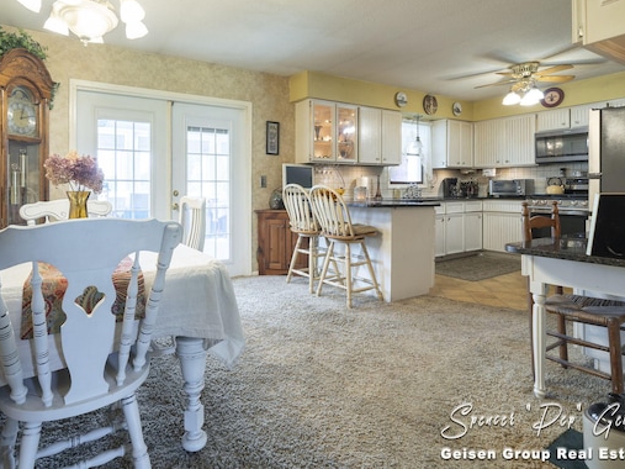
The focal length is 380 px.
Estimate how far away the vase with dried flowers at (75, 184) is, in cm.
182.5
